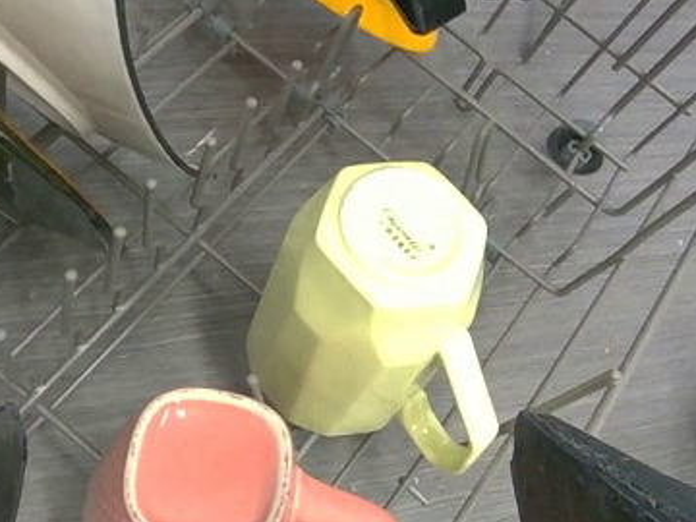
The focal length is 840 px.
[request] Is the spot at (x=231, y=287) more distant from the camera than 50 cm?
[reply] No.
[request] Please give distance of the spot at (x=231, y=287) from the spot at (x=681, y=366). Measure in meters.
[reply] About 0.275 m.
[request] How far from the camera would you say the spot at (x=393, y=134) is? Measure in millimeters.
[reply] About 508 mm.
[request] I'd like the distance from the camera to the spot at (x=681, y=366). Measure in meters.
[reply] About 0.510 m.
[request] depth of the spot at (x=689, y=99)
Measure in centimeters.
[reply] About 57.4 cm.
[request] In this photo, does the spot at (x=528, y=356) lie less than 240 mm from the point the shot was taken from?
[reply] No.
